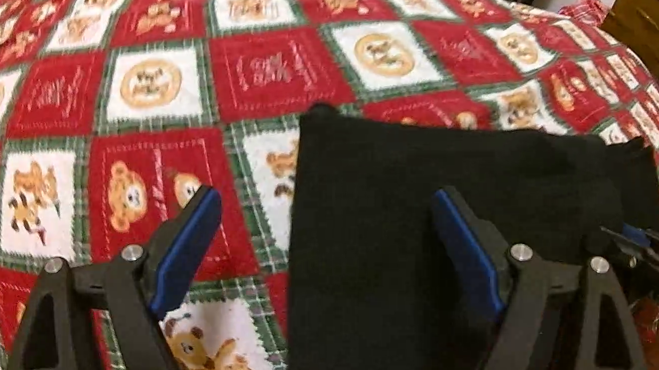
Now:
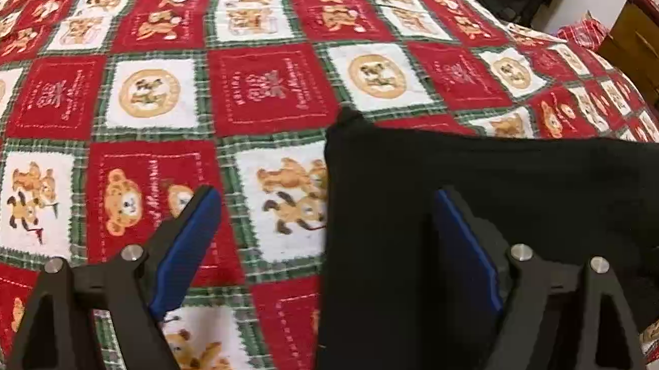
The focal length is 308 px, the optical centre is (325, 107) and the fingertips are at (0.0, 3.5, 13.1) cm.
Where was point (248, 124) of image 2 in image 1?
[254, 108]
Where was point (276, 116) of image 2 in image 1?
[283, 99]
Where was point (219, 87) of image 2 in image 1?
[222, 74]
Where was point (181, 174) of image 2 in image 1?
[186, 163]
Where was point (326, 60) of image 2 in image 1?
[331, 42]
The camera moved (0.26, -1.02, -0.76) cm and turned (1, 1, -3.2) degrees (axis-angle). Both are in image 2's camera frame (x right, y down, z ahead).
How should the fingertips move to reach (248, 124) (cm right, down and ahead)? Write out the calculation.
Match in image 1: (254, 108)
Lens distortion: small
Corrected for the turn = (254, 108) rotated by (-1, -1, 3.2) degrees = (248, 109)
Parallax in y = 109 - 124 = -15 px
Pixels from centre = 109 - 107 = 2 px
Depth = (focal length · move down - pixels from centre · move ahead) / parallax = (308 · (-1.02) - 2 · (-0.76)) / (-15) = (-314.16 - (-1.52)) / (-15) = -312.64 / (-15) = 20.8 cm
Right of the camera = (x - centre x) · depth / focal length = (248 - 325) · 20.8 / 308 = -5.2 cm
Down from the camera = (y - centre y) · depth / focal length = (124 - 107) · 20.8 / 308 = 1.1 cm
Offset = (right, down, depth) - fingertips = (-5.2, 1.1, 20.8) - (0.0, 3.5, 13.1) = (-5.2, -2.4, 7.7) cm
Is that point where the fingertips would close? no
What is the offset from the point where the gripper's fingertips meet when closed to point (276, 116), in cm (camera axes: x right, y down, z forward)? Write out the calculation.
Match in image 1: (283, 99)
Lens distortion: small
Corrected for the turn = (283, 99) rotated by (-1, -1, 3.2) degrees = (278, 102)
Parallax in y = 102 - 116 = -14 px
Pixels from centre = 102 - 107 = -5 px
Depth = (focal length · move down - pixels from centre · move ahead) / parallax = (308 · (-1.02) - (-5) · (-0.76)) / (-14) = (-314.16 - 3.8) / (-14) = -317.96 / (-14) = 22.7 cm
Right of the camera = (x - centre x) · depth / focal length = (276 - 325) · 22.7 / 308 = -3.6 cm
Down from the camera = (y - centre y) · depth / focal length = (116 - 107) · 22.7 / 308 = 0.7 cm
Offset = (right, down, depth) - fingertips = (-3.6, 0.7, 22.7) - (0.0, 3.5, 13.1) = (-3.6, -2.8, 9.6) cm
Is that point where the fingertips would close? no
